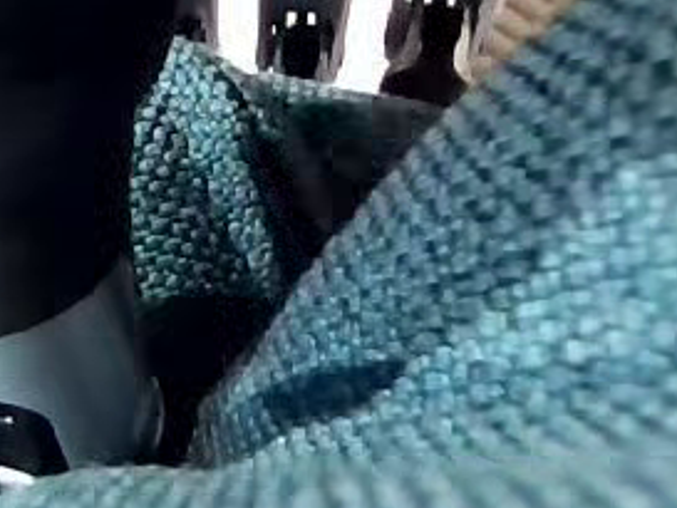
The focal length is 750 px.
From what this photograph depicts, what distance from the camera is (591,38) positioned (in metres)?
0.06

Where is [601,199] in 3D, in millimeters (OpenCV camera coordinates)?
(17, -4, 55)

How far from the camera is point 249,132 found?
0.10 meters

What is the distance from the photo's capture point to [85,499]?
5.3cm

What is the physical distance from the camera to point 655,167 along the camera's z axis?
0.05m

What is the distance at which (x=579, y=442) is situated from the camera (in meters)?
0.05

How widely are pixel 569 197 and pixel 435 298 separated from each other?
0.01 meters

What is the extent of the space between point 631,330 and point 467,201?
0.01 metres

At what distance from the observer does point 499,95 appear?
62 mm

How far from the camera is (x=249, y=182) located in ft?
0.32

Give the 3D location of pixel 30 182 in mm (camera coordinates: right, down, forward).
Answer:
(-25, -6, 57)

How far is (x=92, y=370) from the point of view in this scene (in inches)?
2.98

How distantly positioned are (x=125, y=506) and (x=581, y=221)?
0.04 meters

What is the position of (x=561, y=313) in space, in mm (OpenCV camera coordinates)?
(15, 4, 55)

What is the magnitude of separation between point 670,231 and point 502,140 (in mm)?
13

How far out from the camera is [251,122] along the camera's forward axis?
10.1cm
